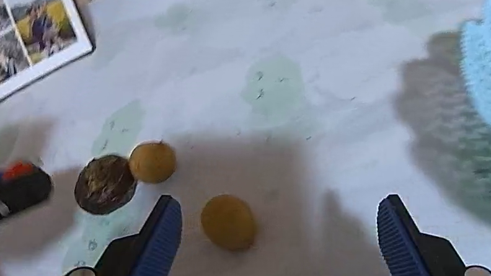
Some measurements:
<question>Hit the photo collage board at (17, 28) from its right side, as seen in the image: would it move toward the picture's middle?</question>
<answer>No</answer>
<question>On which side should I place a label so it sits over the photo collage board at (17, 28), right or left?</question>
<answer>Left</answer>
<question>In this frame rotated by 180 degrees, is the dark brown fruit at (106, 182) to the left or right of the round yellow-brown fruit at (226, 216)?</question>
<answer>Right</answer>
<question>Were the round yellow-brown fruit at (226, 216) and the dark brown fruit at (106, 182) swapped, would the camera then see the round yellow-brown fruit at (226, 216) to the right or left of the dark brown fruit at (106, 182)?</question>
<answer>Left</answer>
